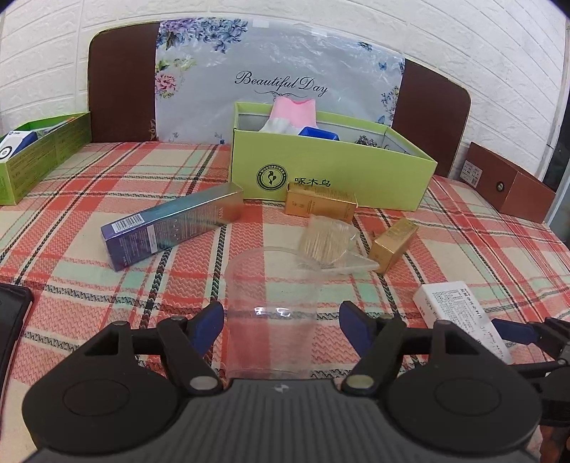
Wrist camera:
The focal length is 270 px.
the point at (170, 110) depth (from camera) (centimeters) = 42.5
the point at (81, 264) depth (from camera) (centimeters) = 19.0
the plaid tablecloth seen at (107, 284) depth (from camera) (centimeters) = 18.2
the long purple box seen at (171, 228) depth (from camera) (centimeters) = 21.9
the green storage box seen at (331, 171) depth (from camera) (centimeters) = 30.0
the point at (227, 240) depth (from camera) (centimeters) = 25.2
